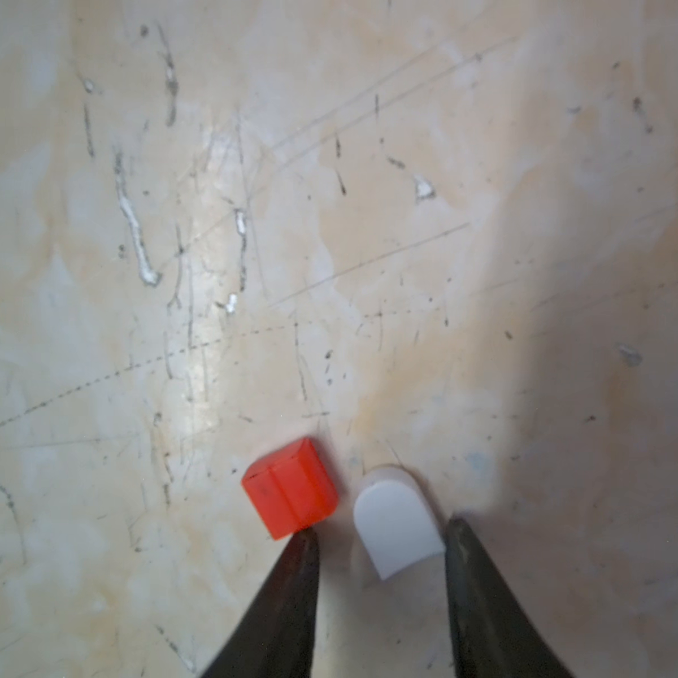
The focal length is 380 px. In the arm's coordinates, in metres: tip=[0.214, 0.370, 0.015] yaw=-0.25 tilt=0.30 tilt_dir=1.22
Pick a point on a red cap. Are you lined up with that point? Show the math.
Red cap: pixel (290, 490)
Spot straight below the gripper: (383, 544)
Gap right in the picture ≈ -0.022 m
Gap up in the picture ≈ 0.016 m
Picture right, in the arm's axes = (cos(yaw), sin(yaw)) = (cos(-0.25), sin(-0.25)) = (0.969, -0.247)
Picture up, in the arm's axes = (-sin(yaw), cos(yaw)) = (0.247, 0.969)
Move = gap right * picture right + gap up * picture up = -0.022 * (0.969, -0.247) + 0.016 * (0.247, 0.969) = (-0.017, 0.021) m
Target = tip + move = (0.214, 0.370) + (-0.017, 0.021) = (0.197, 0.391) m
Distance to move = sqrt((-0.017)^2 + 0.021^2) = 0.027 m
Lined up (within 0.02 m)? 0.027 >= 0.02, so no
